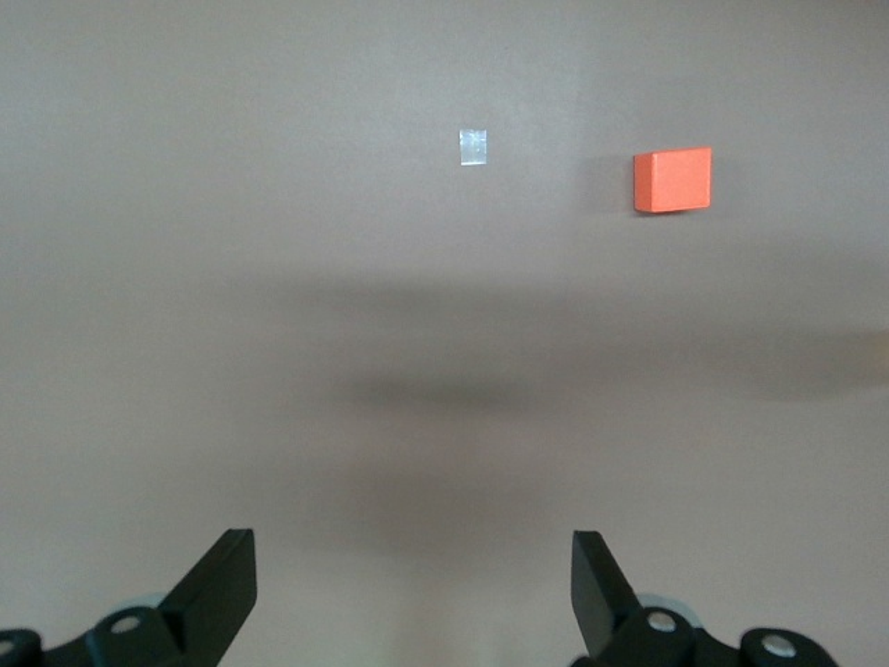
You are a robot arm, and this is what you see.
### Is the orange-red cube more than 0.042 m wide, edge to edge?
Yes.

